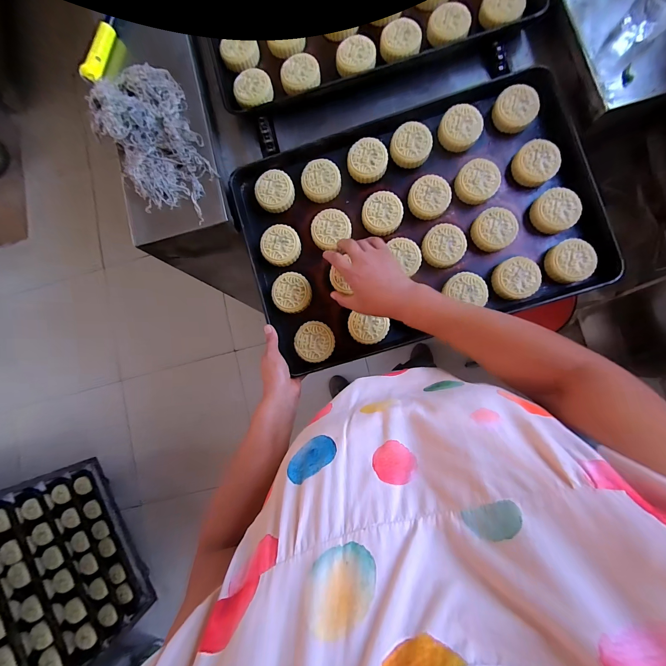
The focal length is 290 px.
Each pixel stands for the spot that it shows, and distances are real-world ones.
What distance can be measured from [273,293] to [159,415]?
1324mm

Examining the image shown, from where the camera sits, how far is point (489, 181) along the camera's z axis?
0.495m

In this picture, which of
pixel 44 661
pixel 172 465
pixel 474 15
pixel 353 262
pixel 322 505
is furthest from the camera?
pixel 172 465

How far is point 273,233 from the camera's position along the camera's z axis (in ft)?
1.702

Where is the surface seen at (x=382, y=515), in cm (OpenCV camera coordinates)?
(3.5, 12.7, 20.1)

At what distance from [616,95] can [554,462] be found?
0.626 metres

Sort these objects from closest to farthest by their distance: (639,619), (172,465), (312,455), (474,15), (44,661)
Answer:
(639,619) → (312,455) → (474,15) → (44,661) → (172,465)

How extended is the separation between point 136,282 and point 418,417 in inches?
73.93

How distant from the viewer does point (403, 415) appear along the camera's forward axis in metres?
0.267

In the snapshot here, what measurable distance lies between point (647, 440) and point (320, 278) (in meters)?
0.453

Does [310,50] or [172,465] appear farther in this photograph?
[172,465]

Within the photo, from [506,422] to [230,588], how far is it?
0.234 metres

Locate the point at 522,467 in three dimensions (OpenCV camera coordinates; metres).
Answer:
(0.127, 0.090, 0.192)

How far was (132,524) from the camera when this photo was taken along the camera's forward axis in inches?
50.05

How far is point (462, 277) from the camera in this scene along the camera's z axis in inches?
19.33

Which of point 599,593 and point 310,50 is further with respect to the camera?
point 310,50

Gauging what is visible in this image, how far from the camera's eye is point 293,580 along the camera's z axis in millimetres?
176

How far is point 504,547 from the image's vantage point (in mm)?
165

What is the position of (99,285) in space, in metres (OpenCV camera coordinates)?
(-1.264, -0.258, 1.560)

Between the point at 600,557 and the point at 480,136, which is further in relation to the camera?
the point at 480,136

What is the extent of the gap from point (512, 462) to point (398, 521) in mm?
88

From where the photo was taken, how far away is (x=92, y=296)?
1553 mm

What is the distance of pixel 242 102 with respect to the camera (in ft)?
1.755
